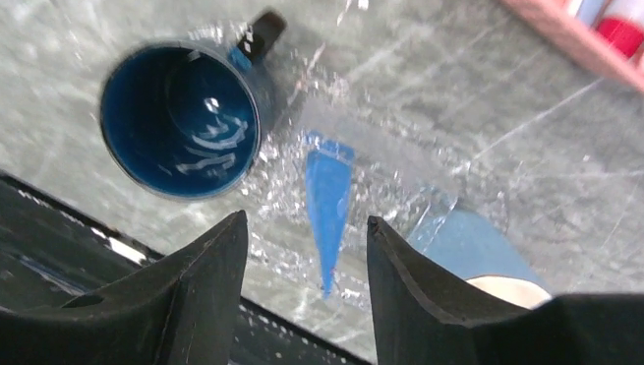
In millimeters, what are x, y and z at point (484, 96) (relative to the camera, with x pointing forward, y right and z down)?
(305, 117, -62)

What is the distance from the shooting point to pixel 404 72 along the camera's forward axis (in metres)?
0.301

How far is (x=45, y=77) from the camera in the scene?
31.2 cm

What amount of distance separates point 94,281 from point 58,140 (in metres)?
0.129

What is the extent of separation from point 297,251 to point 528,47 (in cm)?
23.2

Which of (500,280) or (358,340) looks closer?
(500,280)

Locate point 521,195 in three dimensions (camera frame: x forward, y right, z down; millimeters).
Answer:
(332, 155, 10)

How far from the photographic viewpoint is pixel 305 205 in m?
0.341

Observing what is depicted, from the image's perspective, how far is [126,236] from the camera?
0.360m

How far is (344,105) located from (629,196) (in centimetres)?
23.3

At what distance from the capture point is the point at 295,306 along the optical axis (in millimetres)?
378

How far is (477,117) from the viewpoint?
311 millimetres

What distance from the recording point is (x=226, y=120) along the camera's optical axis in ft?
1.002

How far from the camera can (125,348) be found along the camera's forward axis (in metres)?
0.058

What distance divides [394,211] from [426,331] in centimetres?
28.2

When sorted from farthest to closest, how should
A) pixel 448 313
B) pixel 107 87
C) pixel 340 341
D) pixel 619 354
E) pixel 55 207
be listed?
pixel 340 341
pixel 55 207
pixel 107 87
pixel 448 313
pixel 619 354

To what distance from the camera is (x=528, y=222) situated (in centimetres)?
34.0

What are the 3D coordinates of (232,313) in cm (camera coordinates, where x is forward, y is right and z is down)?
(12.4, -2.6, 3.7)

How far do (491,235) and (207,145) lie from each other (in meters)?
0.202

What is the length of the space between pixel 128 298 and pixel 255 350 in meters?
0.349

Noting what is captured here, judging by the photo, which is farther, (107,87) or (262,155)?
(262,155)

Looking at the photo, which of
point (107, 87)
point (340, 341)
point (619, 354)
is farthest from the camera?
point (340, 341)

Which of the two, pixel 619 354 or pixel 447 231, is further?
pixel 447 231
